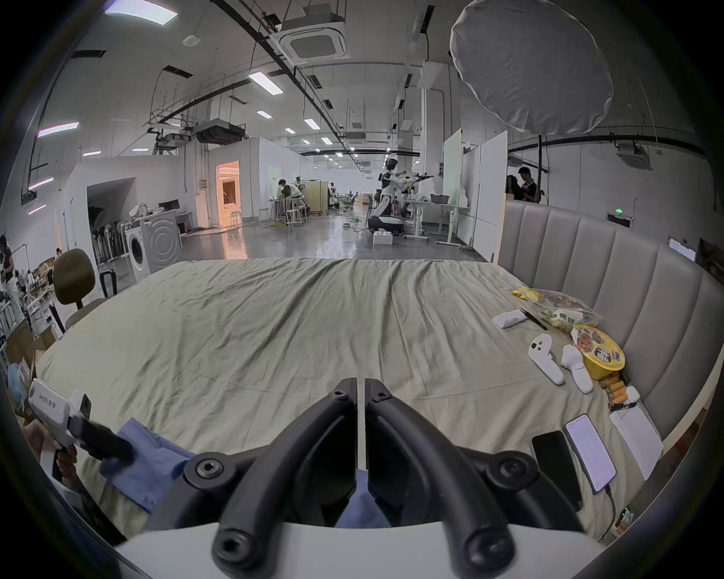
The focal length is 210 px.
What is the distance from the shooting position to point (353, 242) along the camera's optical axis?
375.8 centimetres

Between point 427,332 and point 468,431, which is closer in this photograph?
point 468,431

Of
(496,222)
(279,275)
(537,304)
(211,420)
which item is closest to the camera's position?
(211,420)

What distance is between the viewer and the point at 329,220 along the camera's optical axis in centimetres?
600.8

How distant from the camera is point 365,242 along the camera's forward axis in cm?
372.3

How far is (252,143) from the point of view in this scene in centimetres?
536.5

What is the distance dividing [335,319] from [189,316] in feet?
1.48

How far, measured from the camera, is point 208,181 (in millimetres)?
5642

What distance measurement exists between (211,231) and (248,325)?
673.2cm

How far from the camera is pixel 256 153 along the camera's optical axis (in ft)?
18.04

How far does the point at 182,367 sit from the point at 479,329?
0.71 metres

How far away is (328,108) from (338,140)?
4.332 ft

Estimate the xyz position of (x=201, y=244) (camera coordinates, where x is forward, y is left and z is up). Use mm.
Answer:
(4152, 3861, 1085)

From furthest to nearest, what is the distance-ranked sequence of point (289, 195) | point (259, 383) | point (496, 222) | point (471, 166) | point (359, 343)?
point (289, 195), point (471, 166), point (496, 222), point (359, 343), point (259, 383)

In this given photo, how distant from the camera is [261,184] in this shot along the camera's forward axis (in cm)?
593.2

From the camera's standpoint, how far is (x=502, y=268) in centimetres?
91.4

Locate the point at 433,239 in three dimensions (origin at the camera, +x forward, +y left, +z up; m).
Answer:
(3.927, -1.385, 0.966)

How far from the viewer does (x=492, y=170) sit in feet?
7.41

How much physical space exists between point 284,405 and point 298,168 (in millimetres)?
7954

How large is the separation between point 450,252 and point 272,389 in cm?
336.3

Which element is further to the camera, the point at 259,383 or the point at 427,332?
the point at 427,332

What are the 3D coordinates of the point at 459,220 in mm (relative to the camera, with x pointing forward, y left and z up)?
(3817, -1921, 1375)

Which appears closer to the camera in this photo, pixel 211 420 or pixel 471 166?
pixel 211 420
